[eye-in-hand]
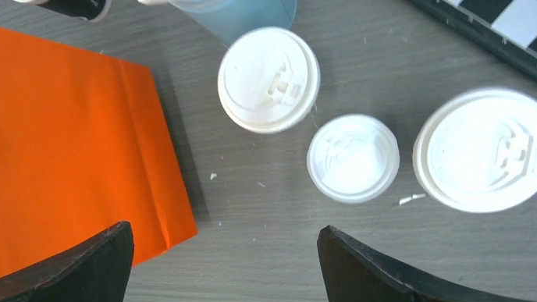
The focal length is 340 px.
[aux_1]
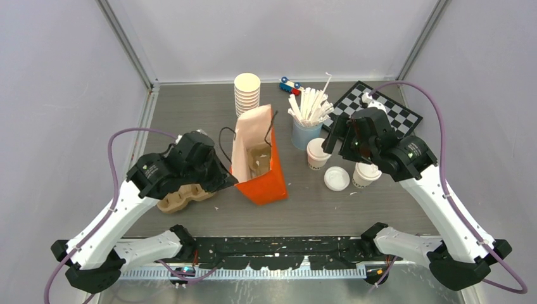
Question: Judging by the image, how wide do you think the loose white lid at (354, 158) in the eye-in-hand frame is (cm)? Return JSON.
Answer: {"estimate_cm": 9.3}

